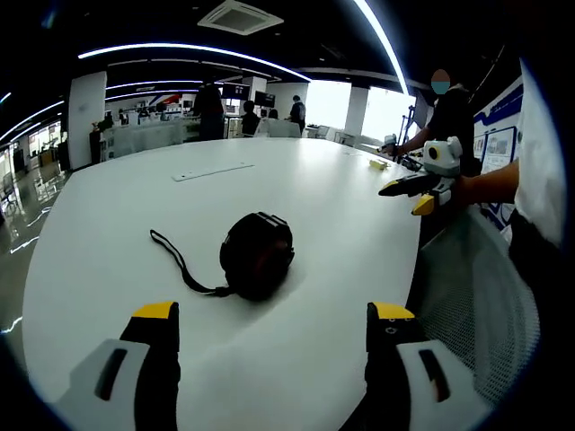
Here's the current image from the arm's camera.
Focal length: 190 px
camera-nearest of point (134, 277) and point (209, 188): Point (134, 277)
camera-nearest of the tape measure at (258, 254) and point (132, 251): The tape measure at (258, 254)
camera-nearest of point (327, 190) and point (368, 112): Point (327, 190)
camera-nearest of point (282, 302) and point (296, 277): Point (282, 302)
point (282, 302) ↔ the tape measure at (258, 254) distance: 7.1 centimeters
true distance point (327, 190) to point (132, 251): 49.6 centimeters
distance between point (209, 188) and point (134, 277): 30.3 centimeters
